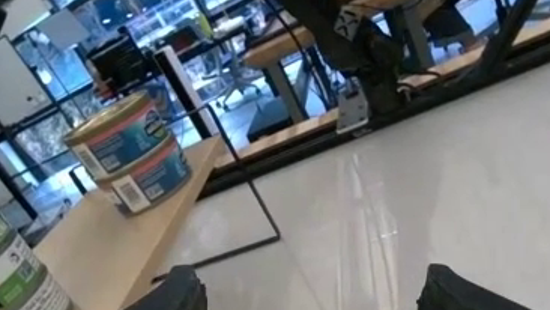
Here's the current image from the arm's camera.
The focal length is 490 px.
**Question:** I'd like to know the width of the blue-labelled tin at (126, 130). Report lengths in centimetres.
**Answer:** Approximately 5.1 centimetres.

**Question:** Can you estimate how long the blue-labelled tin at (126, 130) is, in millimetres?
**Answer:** Approximately 76 millimetres.

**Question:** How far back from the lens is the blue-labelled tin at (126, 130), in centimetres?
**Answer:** Approximately 41.8 centimetres.

